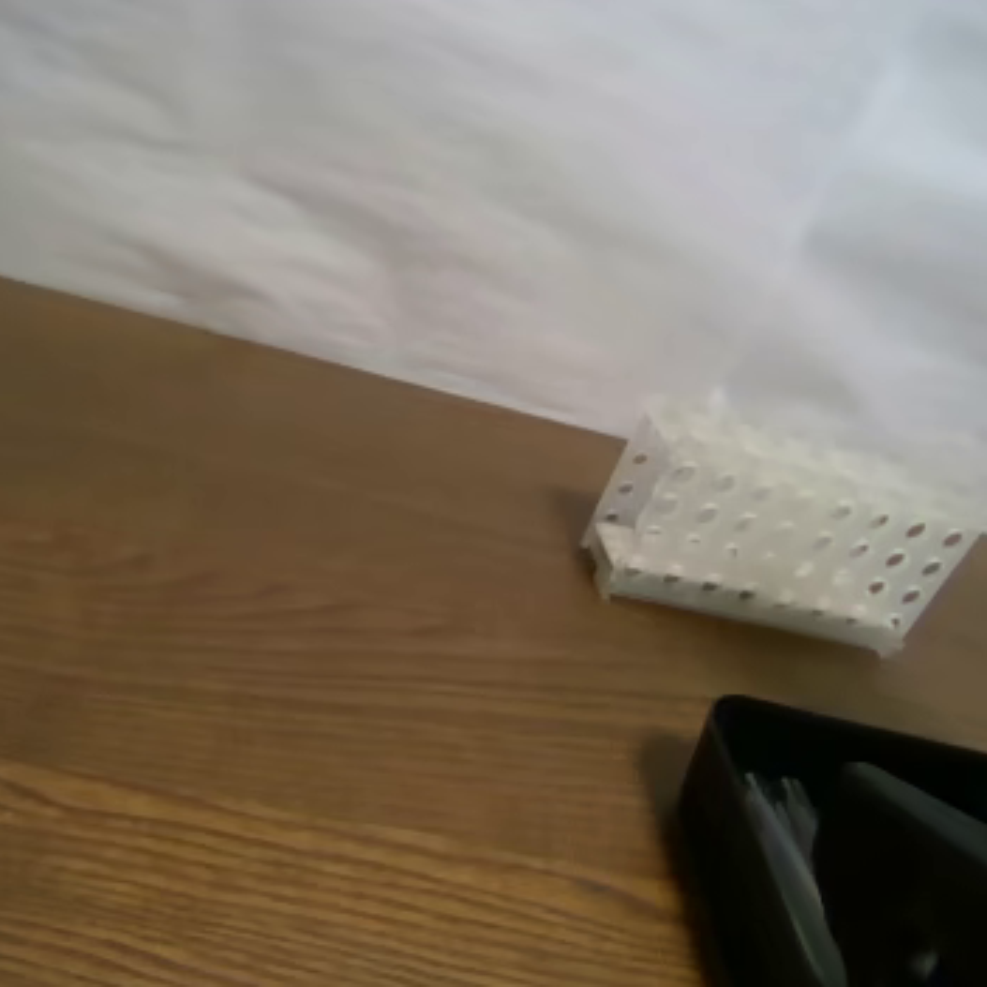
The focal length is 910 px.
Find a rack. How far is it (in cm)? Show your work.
Position in the image: (777, 527)
Opposite edges: (604, 490), (953, 565)
Apparent span = √((953 − 604)² + (565 − 490)²) = 357 px
True span ≈ 19.2 cm
Depth = focal length × true span ÷ apparent span = 910 × 19.2 ÷ 357 = 48.9 cm
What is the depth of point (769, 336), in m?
0.63
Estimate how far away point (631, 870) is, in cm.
32.8
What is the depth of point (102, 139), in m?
0.56
